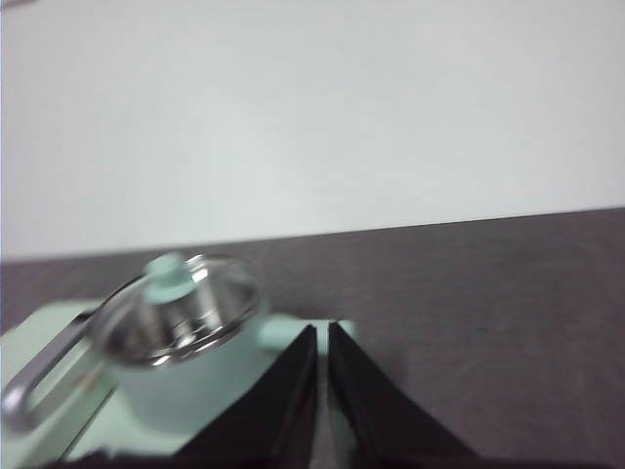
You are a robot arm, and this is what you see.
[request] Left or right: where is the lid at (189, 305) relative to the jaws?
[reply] left
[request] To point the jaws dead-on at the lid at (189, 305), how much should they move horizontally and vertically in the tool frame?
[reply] 4.9 in to the left, then 5.7 in down
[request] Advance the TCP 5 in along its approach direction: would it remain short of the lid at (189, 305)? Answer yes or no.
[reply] Yes
